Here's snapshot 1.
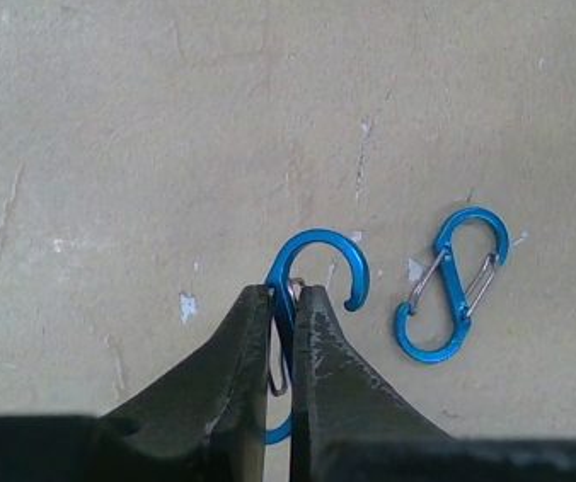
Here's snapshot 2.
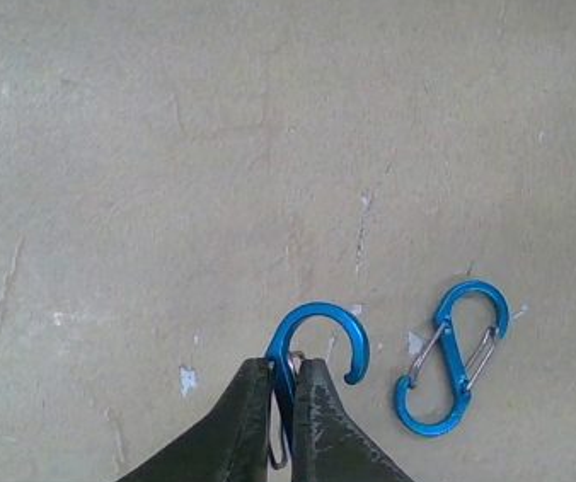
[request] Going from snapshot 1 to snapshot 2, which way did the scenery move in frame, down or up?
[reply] down
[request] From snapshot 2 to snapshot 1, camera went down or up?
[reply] down
